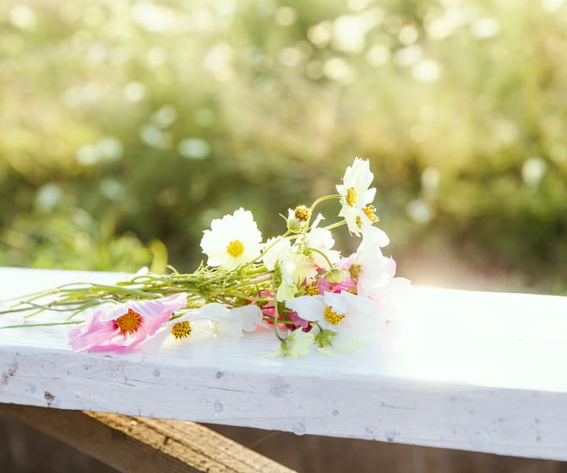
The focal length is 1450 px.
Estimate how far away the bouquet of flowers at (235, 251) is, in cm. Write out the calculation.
Edge pixels: (2, 327), (372, 173)
Physical span ≈ 26.2 cm
Apparent span = √((372 − 2)² + (327 − 173)²) = 401 px
Depth = focal length × physical span ÷ apparent span = 1450 × 26.2 ÷ 401 = 94.7 cm
